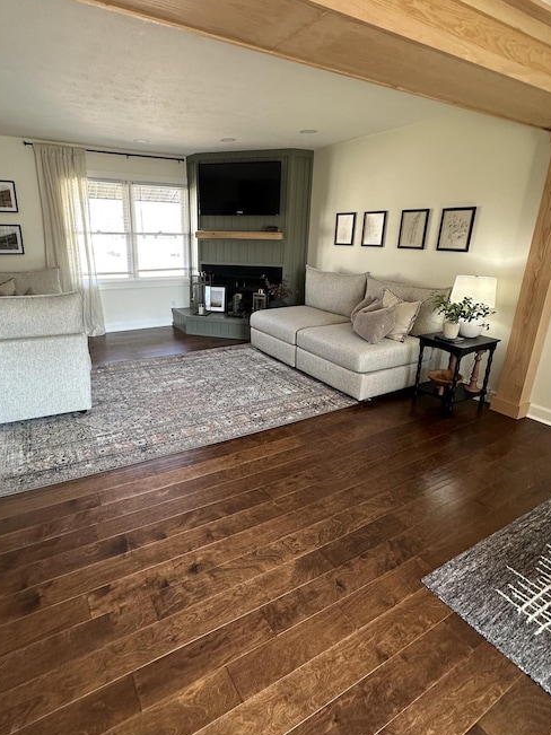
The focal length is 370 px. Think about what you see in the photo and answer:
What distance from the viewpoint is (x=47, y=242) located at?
14.7 ft

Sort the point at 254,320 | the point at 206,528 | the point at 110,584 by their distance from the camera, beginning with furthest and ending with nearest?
the point at 254,320 → the point at 206,528 → the point at 110,584

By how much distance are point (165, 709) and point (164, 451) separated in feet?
4.68

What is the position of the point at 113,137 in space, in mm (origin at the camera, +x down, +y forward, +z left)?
(-2726, 4017, 1922)

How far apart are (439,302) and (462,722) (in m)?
2.66

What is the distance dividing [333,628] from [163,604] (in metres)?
0.67

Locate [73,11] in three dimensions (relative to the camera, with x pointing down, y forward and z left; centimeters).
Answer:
(-176, 162, 100)

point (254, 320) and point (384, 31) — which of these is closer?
point (384, 31)

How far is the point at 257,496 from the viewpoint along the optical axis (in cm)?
214

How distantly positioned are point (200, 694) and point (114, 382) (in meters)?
2.72

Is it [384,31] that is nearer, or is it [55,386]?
[384,31]

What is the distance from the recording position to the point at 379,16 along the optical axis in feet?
4.16

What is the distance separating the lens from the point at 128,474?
221 cm

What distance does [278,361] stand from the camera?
418 centimetres

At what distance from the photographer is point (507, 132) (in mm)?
3073

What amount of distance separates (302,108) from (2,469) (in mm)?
3622

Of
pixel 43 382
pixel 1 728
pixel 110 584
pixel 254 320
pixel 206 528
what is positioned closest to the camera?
pixel 1 728

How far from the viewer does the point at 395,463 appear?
2.54 metres

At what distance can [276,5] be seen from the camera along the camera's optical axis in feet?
3.68

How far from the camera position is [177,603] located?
1.51 m

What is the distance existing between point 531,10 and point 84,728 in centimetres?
330

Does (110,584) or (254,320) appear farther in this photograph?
(254,320)

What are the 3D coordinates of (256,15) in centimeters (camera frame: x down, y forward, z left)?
(-119, 117, 7)
